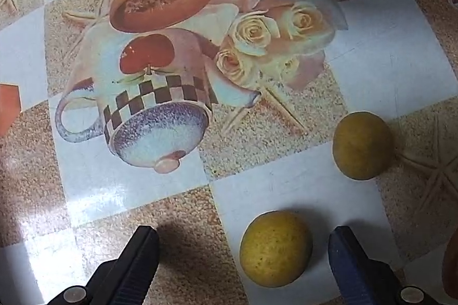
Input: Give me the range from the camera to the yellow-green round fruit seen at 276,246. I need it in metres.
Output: 0.101 metres
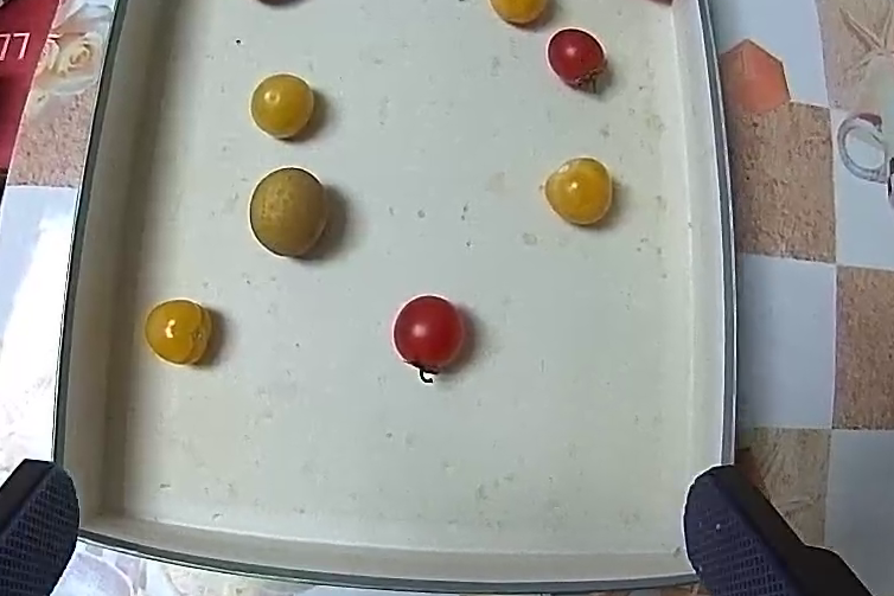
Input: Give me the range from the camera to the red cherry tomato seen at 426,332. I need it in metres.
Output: 0.223 metres
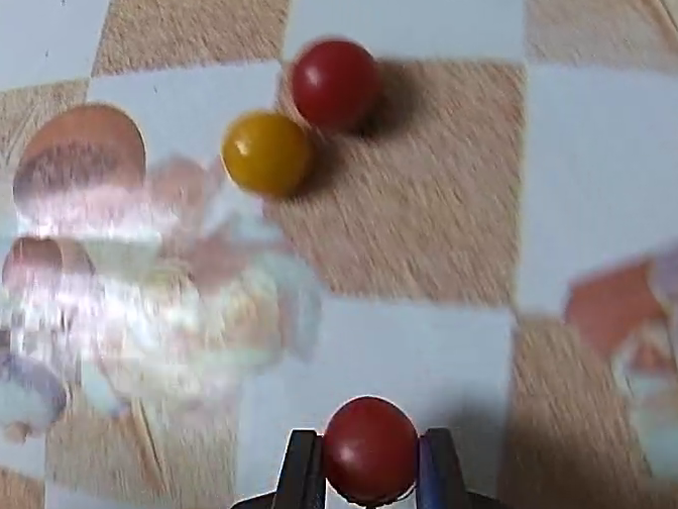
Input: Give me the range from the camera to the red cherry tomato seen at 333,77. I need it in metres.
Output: 0.139 metres
